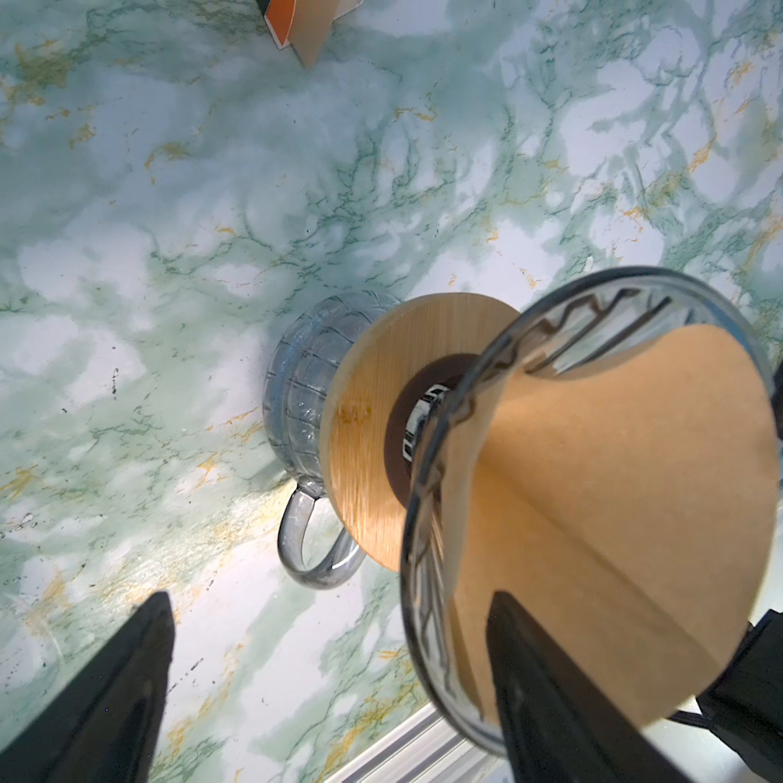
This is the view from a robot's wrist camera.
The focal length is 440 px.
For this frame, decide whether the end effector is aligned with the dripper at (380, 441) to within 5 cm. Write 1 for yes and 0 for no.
1
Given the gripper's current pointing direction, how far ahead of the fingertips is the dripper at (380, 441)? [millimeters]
About 62 mm
